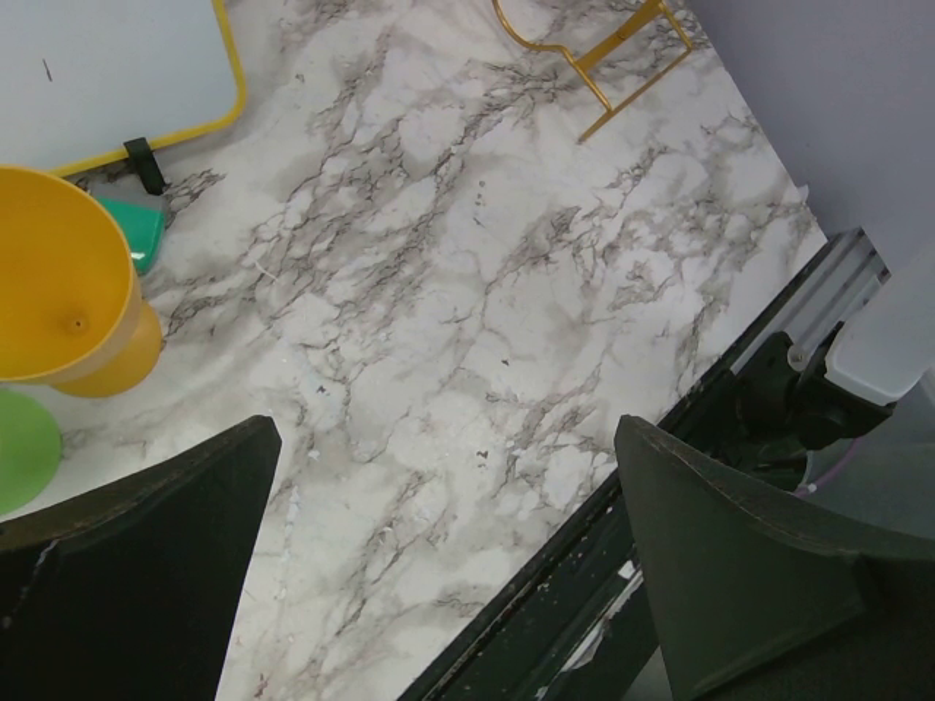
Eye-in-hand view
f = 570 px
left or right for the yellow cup Left
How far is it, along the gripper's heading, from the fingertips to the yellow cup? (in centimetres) 13.5 centimetres
